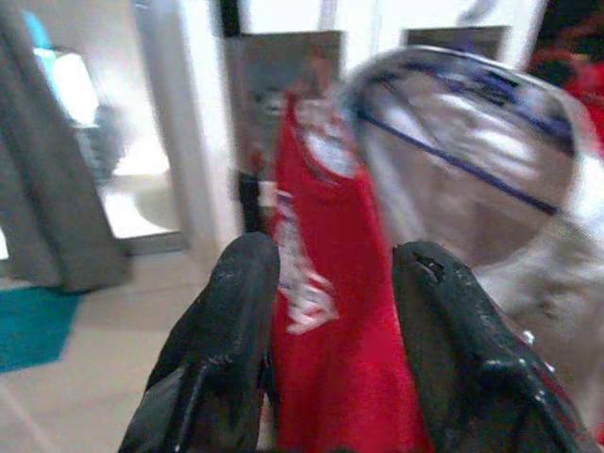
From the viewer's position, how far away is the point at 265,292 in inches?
3.14

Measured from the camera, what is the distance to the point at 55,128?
941mm

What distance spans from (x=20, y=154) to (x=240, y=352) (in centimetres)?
113.6

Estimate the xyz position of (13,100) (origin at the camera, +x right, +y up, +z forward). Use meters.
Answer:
(-0.675, 0.292, 0.885)

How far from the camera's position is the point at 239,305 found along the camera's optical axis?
6.9cm

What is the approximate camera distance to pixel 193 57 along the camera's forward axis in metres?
0.749

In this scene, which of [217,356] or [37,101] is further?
[37,101]

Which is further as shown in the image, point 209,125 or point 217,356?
point 209,125

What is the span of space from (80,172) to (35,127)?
14.1 cm

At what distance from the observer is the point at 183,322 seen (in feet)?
0.225

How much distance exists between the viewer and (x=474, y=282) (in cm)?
7.5

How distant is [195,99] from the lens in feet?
2.597

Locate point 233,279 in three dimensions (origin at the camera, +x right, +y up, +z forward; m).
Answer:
(-0.014, -0.010, 0.075)

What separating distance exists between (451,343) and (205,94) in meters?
0.810

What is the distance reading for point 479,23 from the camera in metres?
0.844

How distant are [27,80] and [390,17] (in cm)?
83.0

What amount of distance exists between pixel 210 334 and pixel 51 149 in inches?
43.31

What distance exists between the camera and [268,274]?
3.33 inches

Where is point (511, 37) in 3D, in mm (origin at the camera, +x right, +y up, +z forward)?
(476, 436, 878)

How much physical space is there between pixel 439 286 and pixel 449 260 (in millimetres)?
10
